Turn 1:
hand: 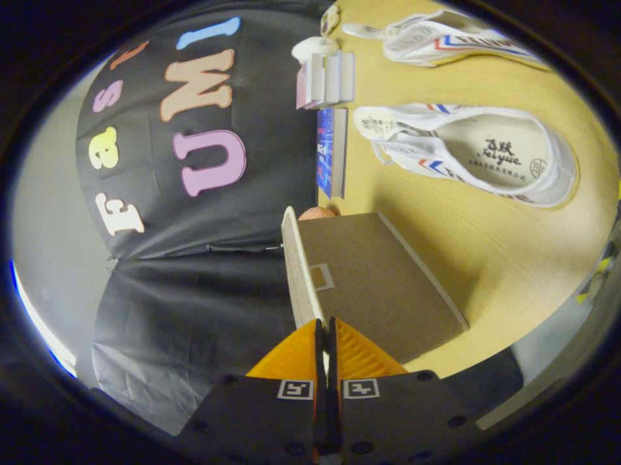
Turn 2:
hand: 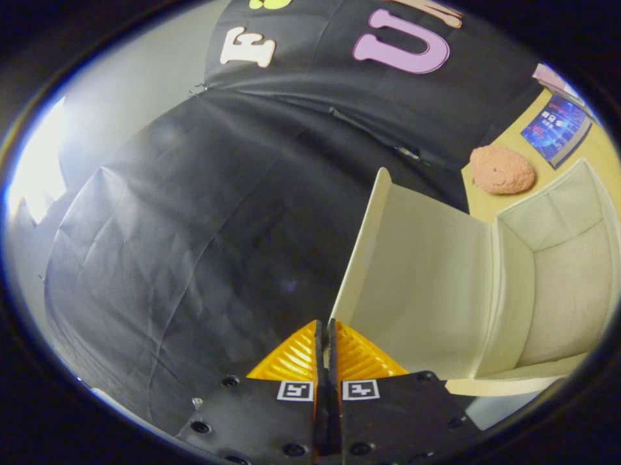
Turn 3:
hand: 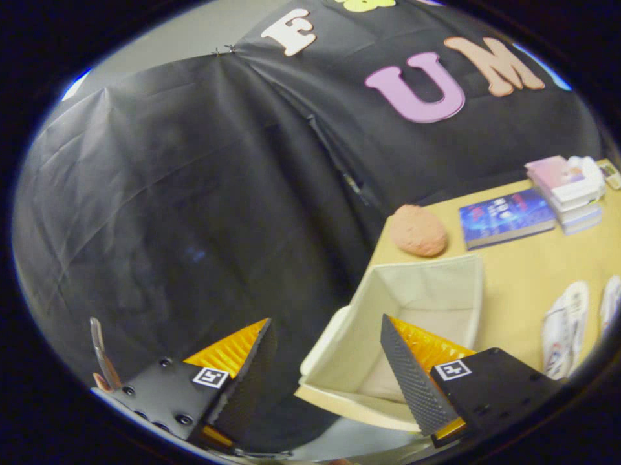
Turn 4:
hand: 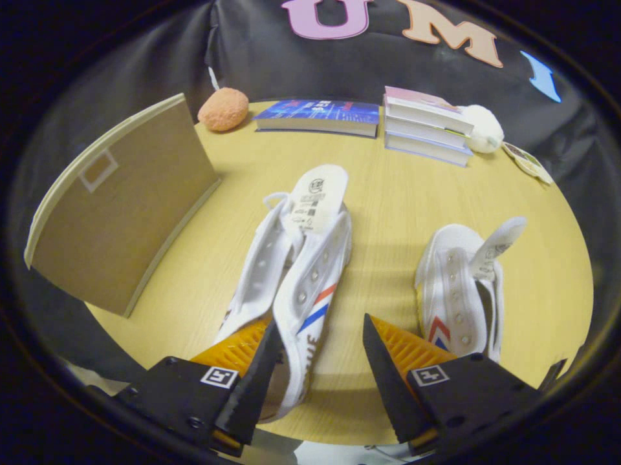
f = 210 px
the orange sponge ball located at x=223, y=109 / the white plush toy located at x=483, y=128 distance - 58 centimeters
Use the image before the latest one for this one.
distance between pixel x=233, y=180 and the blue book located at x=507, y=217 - 77 centimeters
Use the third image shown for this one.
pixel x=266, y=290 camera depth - 58 centimeters
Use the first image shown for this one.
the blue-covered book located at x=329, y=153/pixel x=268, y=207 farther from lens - pixel x=268, y=207
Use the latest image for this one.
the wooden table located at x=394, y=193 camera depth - 27 centimeters
